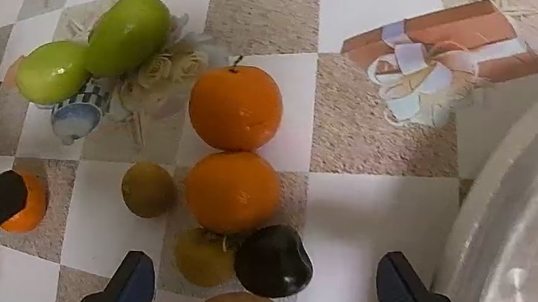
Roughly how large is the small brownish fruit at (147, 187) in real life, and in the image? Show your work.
Actual size ~ 2.6 cm
Opposite edges: (135, 163), (161, 216)
Size in the image = sqrt((161 - 135)**2 + (216 - 163)**2) = 59 px
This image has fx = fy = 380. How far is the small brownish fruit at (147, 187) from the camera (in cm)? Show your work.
Distance = focal length * actual size / size in the image = 380 * 2.6 / 59 = 16.7 cm
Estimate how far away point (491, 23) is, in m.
0.160
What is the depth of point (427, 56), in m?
0.163
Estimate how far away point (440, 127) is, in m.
0.153
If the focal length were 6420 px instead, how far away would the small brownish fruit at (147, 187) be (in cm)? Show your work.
Distance = focal length * actual size / size in the image = 6420 * 2.6 / 59 = 282.9 cm
